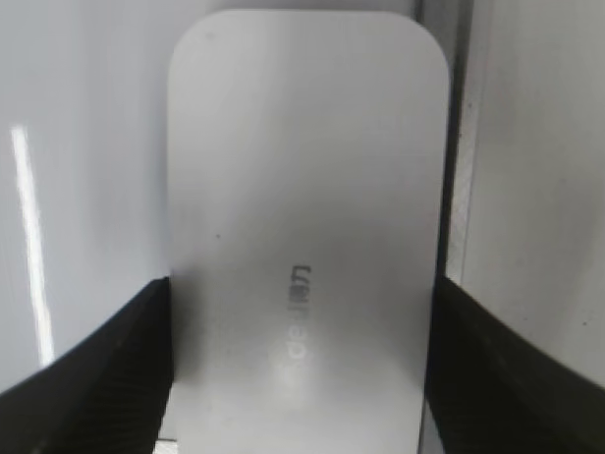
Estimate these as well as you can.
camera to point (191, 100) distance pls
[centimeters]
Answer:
10.5 cm from the camera.
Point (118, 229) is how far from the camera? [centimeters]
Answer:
Its depth is about 15.1 cm.
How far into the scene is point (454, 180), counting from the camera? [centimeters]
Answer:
About 13.7 cm.
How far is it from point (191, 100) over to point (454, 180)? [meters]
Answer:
Just about 0.076 m.
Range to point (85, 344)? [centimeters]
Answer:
Close to 8.7 cm.
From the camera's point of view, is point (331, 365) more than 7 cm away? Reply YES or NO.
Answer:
YES
